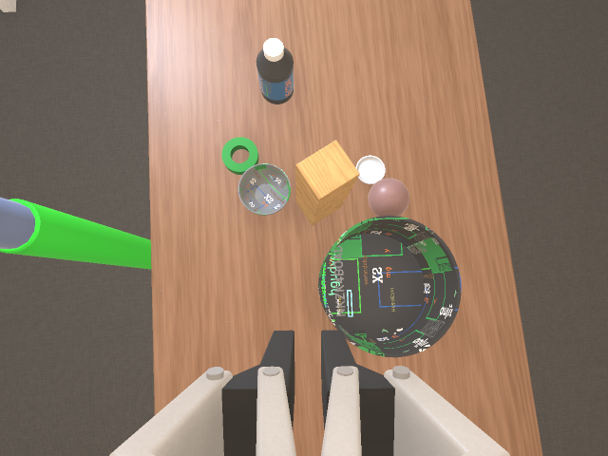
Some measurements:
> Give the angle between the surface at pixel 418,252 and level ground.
87°
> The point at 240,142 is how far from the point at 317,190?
10.1 inches
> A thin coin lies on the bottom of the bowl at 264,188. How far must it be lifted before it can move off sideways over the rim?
1.6 inches
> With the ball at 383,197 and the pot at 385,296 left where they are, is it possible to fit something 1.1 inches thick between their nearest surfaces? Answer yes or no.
no
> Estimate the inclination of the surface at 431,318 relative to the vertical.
1°
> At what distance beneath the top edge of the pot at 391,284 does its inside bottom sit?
5.0 inches
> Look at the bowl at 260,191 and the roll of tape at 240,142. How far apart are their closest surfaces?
0.4 inches
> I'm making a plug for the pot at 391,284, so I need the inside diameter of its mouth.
7.0 inches
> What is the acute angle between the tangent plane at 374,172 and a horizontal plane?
1°
